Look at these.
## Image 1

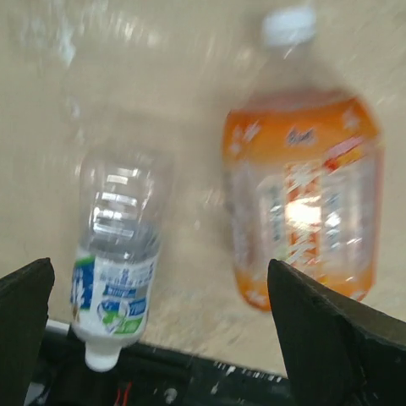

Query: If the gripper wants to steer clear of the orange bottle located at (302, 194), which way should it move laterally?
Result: left
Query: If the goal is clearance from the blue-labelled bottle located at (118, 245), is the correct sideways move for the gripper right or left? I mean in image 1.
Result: right
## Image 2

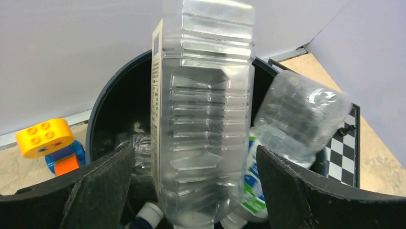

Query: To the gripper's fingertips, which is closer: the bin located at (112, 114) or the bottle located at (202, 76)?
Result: bottle
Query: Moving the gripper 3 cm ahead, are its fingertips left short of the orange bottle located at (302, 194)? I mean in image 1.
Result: Yes
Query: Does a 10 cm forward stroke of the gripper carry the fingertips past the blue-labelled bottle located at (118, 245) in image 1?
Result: Yes
